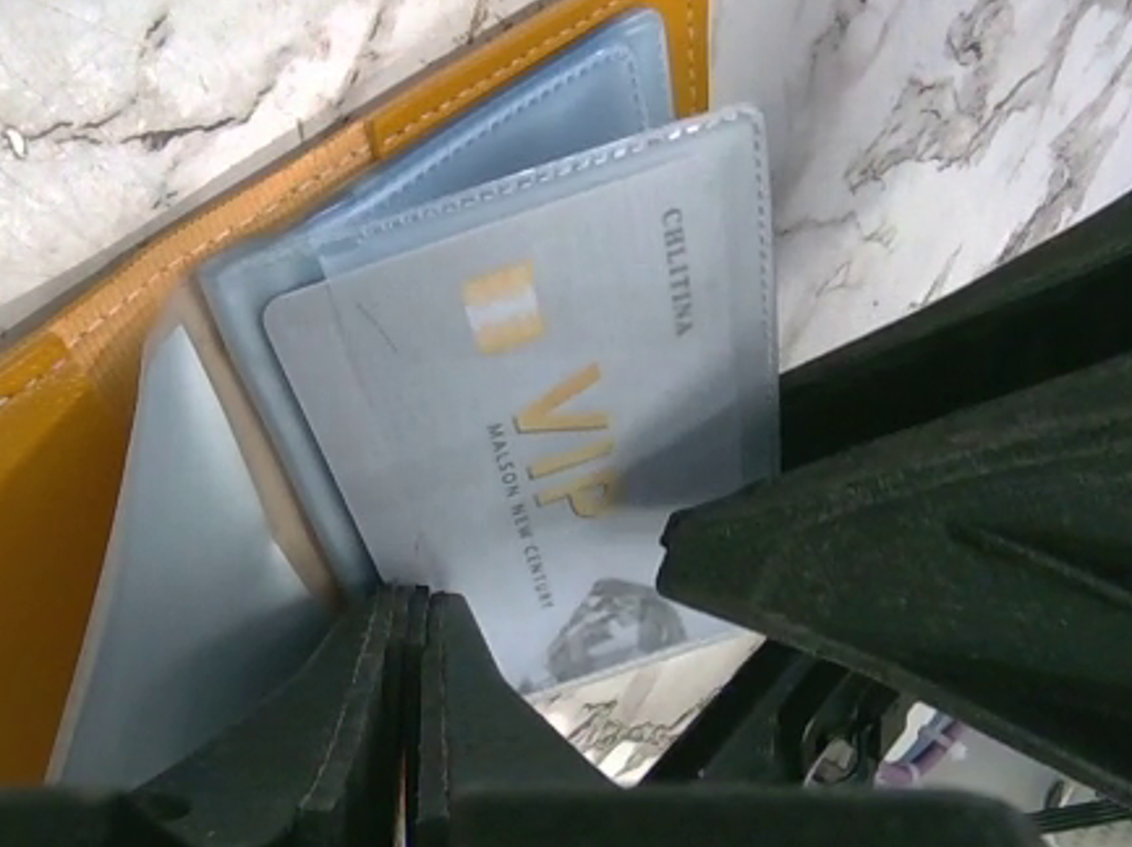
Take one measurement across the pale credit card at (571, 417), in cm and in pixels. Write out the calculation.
Real size ≈ 5.9 cm
Endpoints: (340, 492), (771, 354)
Apparent size = √((771 − 340)² + (492 − 354)²) = 453 px
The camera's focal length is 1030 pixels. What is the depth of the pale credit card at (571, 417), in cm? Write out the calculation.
Distance = focal length × real size ÷ apparent size = 1030 × 5.9 ÷ 453 = 13.4 cm
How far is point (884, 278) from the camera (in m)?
0.240
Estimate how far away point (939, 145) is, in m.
0.234
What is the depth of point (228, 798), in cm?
7.6
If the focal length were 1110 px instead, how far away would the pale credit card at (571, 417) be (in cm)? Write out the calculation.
Distance = focal length × real size ÷ apparent size = 1110 × 5.9 ÷ 453 = 14.5 cm
